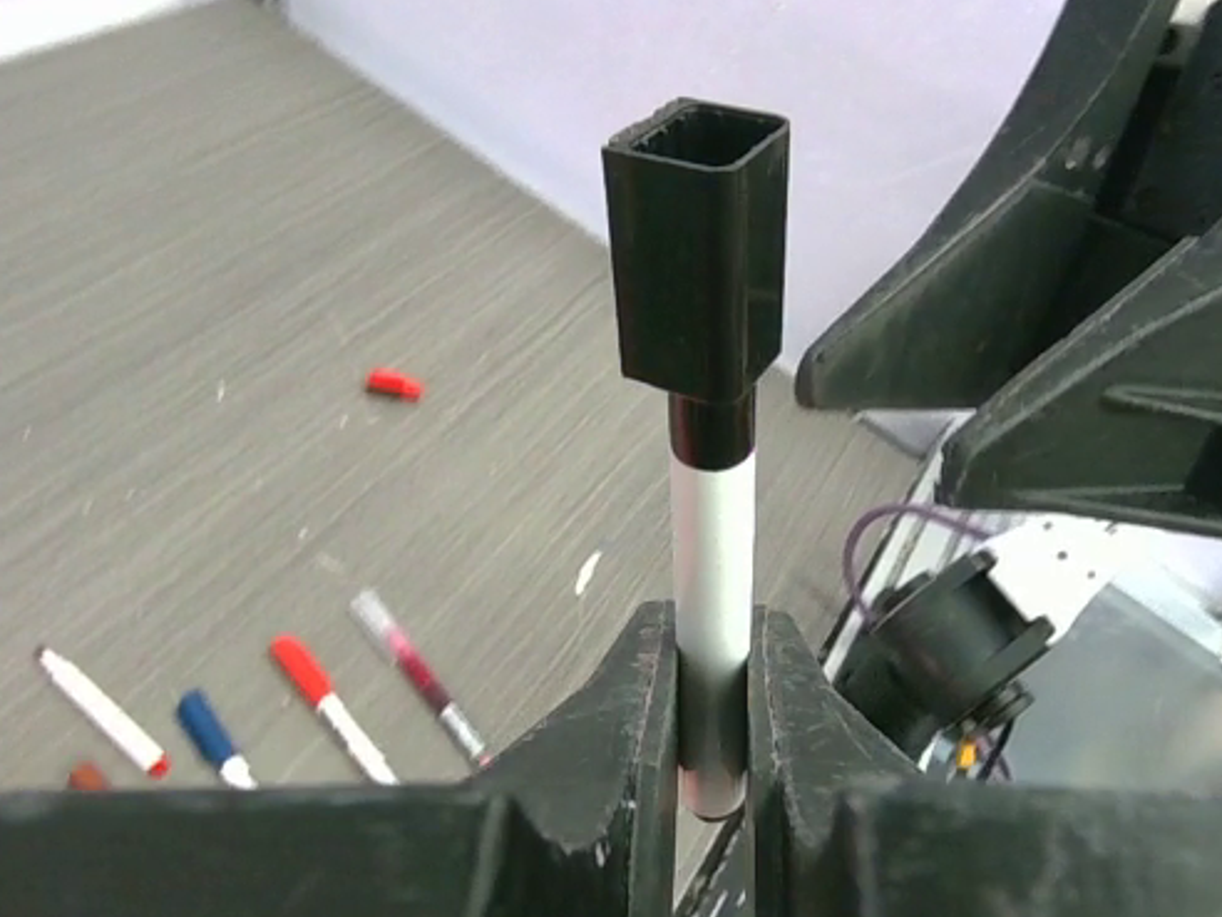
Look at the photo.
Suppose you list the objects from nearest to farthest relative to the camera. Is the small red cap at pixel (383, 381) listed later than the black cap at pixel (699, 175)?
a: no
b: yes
b: yes
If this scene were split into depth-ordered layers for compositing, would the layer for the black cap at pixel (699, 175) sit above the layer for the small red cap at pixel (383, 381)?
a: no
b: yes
b: yes
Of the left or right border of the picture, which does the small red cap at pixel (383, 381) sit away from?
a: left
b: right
b: right
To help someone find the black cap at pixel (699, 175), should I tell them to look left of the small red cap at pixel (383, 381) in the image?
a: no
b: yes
a: no
